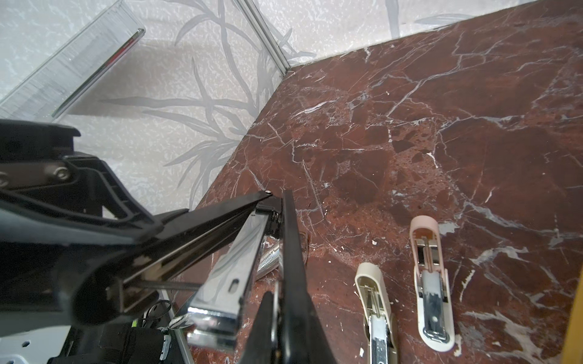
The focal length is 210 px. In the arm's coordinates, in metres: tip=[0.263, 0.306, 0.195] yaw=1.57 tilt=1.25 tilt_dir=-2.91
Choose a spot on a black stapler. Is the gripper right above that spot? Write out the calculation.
Black stapler: at (205, 220)
Going straight down, the gripper lands at: (281, 300)
Offset right in the image ≈ -0.038 m
Offset up in the image ≈ 0.040 m
Image right, in the arm's axes = (cos(yaw), sin(yaw)) = (cos(1.57), sin(1.57)) = (0.001, 1.000)
Image up, in the arm's axes = (-sin(yaw), cos(yaw)) = (-1.000, 0.001)
Move = offset right · image right + offset up · image up = -0.038 · (0.001, 1.000) + 0.040 · (-1.000, 0.001) = (-0.040, -0.038) m
Goal = tip + move = (0.263, 0.306) + (-0.040, -0.038) = (0.223, 0.268) m
Distance to move = √((-0.040)² + (-0.038)²) = 0.055 m
Lined up (within 0.02 m)? 0.055 ≥ 0.02, so no
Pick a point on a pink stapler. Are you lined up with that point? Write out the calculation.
Pink stapler: at (430, 274)
Going straight down, the gripper lands at: (281, 300)
Offset right in the image ≈ 0.064 m
Offset up in the image ≈ 0.043 m
Image right, in the arm's axes = (cos(yaw), sin(yaw)) = (cos(1.57), sin(1.57)) = (0.001, 1.000)
Image up, in the arm's axes = (-sin(yaw), cos(yaw)) = (-1.000, 0.001)
Move = offset right · image right + offset up · image up = 0.064 · (0.001, 1.000) + 0.043 · (-1.000, 0.001) = (-0.043, 0.064) m
Goal = tip + move = (0.263, 0.306) + (-0.043, 0.064) = (0.220, 0.370) m
Distance to move = √((-0.043)² + 0.064²) = 0.077 m
Lined up (within 0.02 m)? 0.077 ≥ 0.02, so no
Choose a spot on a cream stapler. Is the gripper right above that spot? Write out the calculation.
Cream stapler: at (375, 302)
Going straight down, the gripper lands at: (281, 300)
Offset right in the image ≈ 0.009 m
Offset up in the image ≈ 0.024 m
Image right, in the arm's axes = (cos(yaw), sin(yaw)) = (cos(1.57), sin(1.57)) = (0.001, 1.000)
Image up, in the arm's axes = (-sin(yaw), cos(yaw)) = (-1.000, 0.001)
Move = offset right · image right + offset up · image up = 0.009 · (0.001, 1.000) + 0.024 · (-1.000, 0.001) = (-0.024, 0.009) m
Goal = tip + move = (0.263, 0.306) + (-0.024, 0.009) = (0.239, 0.315) m
Distance to move = √((-0.024)² + 0.009²) = 0.026 m
Lined up (within 0.02 m)? 0.026 ≥ 0.02, so no
